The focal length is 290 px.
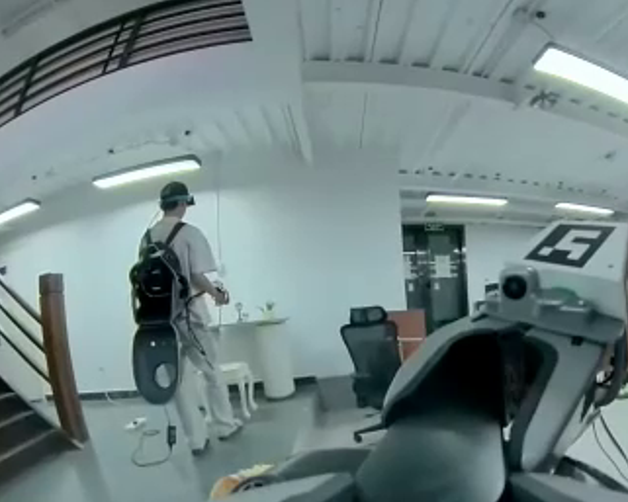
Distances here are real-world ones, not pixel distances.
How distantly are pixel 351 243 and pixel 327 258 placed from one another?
300mm

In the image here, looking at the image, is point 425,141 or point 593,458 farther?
point 425,141

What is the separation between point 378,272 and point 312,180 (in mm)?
1232

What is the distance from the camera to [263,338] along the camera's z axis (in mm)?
2726

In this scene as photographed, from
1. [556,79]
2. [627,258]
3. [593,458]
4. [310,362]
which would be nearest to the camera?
[627,258]

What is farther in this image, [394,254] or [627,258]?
[394,254]

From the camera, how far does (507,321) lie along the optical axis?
0.161m

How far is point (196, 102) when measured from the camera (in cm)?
240.8

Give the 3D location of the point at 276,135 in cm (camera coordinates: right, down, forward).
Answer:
(-41.7, -119.9, 326.3)

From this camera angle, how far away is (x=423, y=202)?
14.645 feet

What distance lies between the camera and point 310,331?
10.180ft

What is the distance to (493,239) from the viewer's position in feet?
16.689

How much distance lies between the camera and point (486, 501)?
54 millimetres

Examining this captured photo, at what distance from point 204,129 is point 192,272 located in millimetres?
1777

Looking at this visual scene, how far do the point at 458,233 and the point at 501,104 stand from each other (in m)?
3.836

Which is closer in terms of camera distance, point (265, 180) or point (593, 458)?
point (593, 458)

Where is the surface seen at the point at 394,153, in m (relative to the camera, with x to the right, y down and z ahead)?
(0.854, -1.151, 3.370)

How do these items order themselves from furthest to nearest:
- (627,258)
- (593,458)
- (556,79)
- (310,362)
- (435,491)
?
(310,362), (556,79), (593,458), (627,258), (435,491)

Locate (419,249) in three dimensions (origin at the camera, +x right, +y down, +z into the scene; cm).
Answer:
(201.7, -9.7, 557.8)

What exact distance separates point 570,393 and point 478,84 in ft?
8.602

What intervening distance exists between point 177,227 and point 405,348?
88.42 inches

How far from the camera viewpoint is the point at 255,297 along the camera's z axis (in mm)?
3206

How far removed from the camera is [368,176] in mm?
3341
